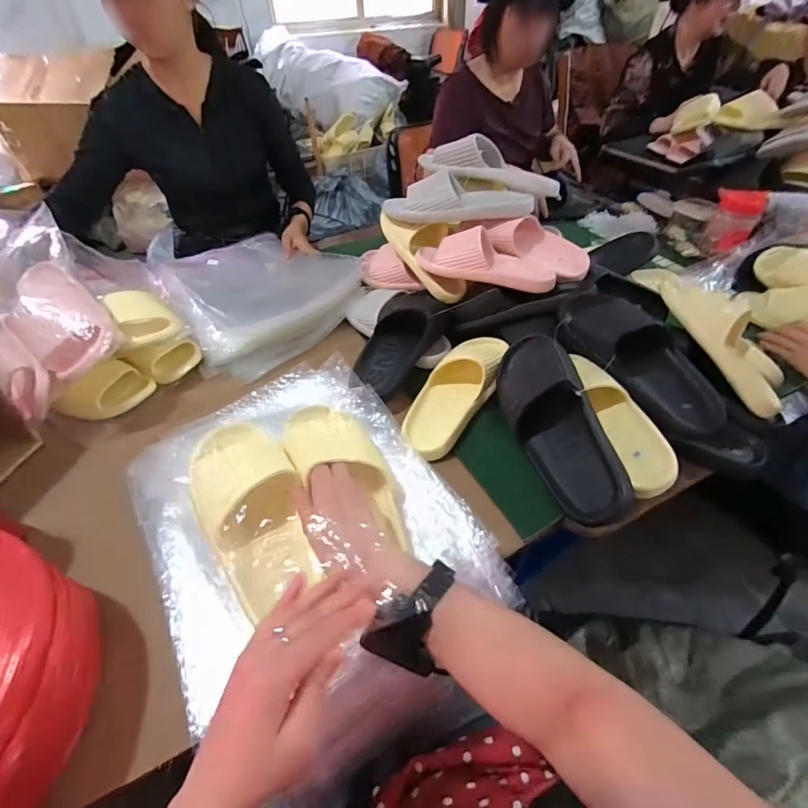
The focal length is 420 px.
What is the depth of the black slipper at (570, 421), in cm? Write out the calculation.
Edge pixels: (516, 342), (605, 525)
Actual size across the line of sight: about 27.3 cm
Size in the image = sqrt((605 - 516)^2 + (525 - 342)^2) = 203 px
Distance = focal length * actual size / size in the image = 420 * 27.3 / 203 = 56.5 cm
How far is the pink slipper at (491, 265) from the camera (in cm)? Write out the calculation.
Edge pixels: (416, 253), (556, 278)
Actual size across the line of sight: about 25.0 cm
Size in the image = sqrt((556 - 416)^2 + (278 - 253)^2) = 142 px
Distance = focal length * actual size / size in the image = 420 * 25.0 / 142 = 73.9 cm
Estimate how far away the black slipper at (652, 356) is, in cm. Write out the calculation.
Edge pixels: (570, 300), (720, 429)
Actual size across the line of sight: about 28.7 cm
Size in the image = sqrt((720 - 570)^2 + (429 - 300)^2) = 198 px
Distance = focal length * actual size / size in the image = 420 * 28.7 / 198 = 60.9 cm
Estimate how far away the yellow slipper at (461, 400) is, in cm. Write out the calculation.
Edge pixels: (497, 338), (415, 450)
Actual size across the line of sight: about 21.5 cm
Size in the image = sqrt((497 - 415)^2 + (450 - 338)^2) = 139 px
Distance = focal length * actual size / size in the image = 420 * 21.5 / 139 = 65.0 cm
